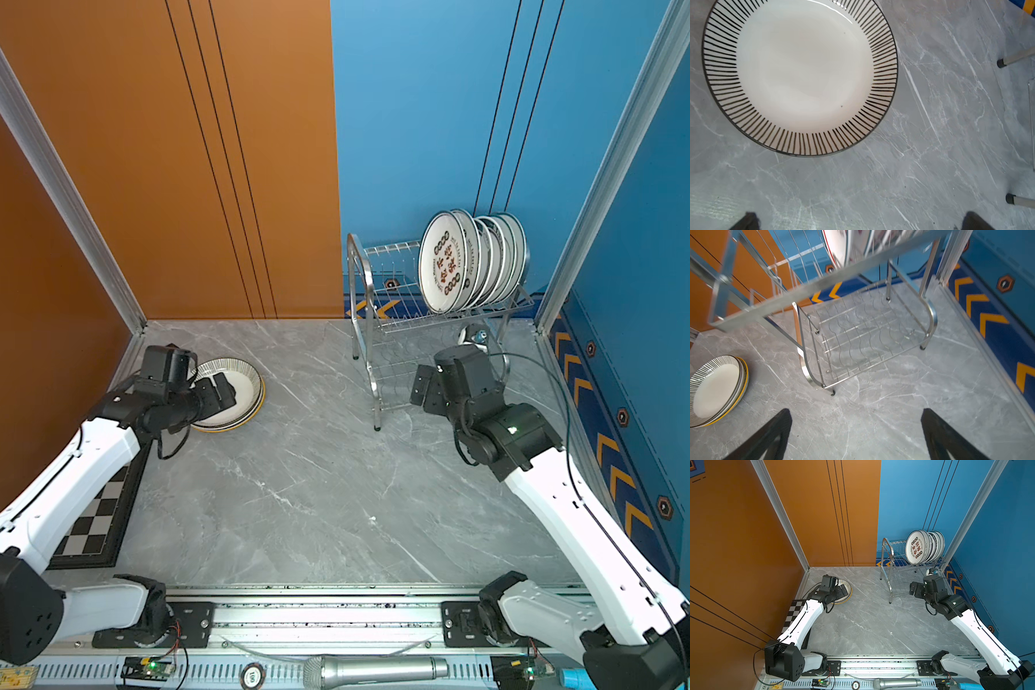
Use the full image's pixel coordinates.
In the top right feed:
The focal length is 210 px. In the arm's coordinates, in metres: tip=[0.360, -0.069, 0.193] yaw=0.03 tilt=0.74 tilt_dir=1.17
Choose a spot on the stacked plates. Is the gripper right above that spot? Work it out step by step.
Stacked plates: pixel (800, 57)
Going straight down, the gripper lands at: (811, 177)
Error right in the picture ≈ -0.021 m
Error up in the picture ≈ 0.140 m
Picture right, in the arm's axes = (cos(yaw), sin(yaw)) = (cos(0.03), sin(0.03)) = (1.000, 0.030)
Picture up, in the arm's axes = (-sin(yaw), cos(yaw)) = (-0.030, 1.000)
Move = error right · picture right + error up · picture up = -0.021 · (1.000, 0.030) + 0.140 · (-0.030, 1.000) = (-0.025, 0.139) m
New position = tip + move = (0.360, -0.069) + (-0.025, 0.139) = (0.335, 0.070) m
Distance to move = √((-0.025)² + 0.139²) = 0.141 m
Lined up (within 0.02 m)? 0.141 ≥ 0.02, so no
